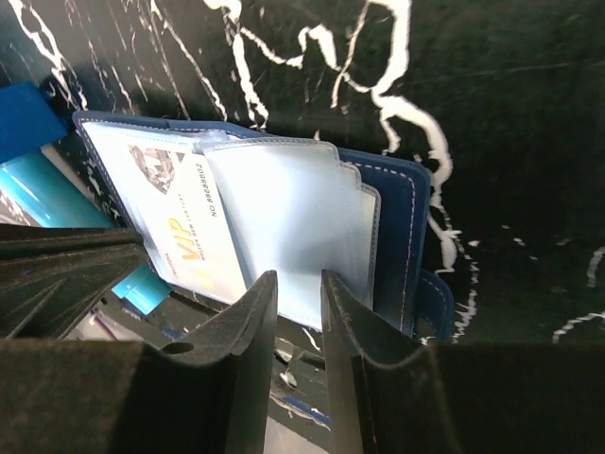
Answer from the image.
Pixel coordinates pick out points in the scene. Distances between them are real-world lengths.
From point x=469, y=22 to point x=331, y=148 it is 47 millimetres.
From point x=458, y=37 to point x=169, y=158 it is 113 millimetres.
From point x=162, y=342 to point x=393, y=18 it is 393 millimetres.
The estimated depth of point x=162, y=342 from the camera is 396 millimetres.
By my estimate, point x=286, y=172 is 124 millimetres from the camera.
The camera depth at point x=393, y=18 is 85 millimetres.
